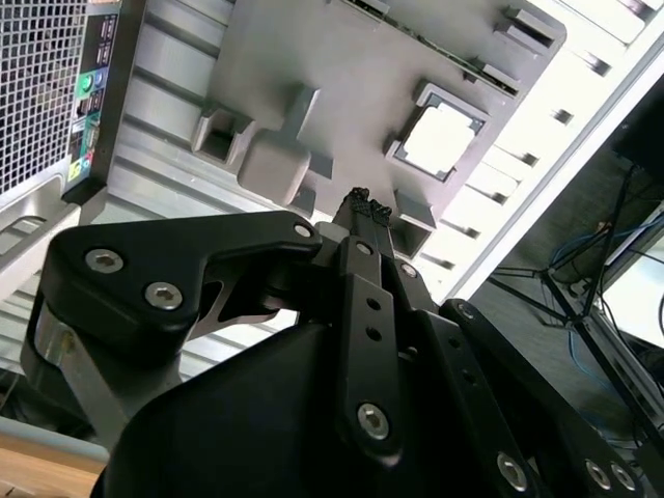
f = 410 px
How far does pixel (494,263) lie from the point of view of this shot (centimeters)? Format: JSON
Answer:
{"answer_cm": 39.5}
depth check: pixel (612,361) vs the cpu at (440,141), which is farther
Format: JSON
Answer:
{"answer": "pixel (612,361)"}
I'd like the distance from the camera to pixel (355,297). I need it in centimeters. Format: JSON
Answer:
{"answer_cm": 9.2}
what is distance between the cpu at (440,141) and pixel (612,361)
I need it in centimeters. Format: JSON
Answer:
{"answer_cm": 97.9}
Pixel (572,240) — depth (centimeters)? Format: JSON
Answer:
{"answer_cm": 133.6}
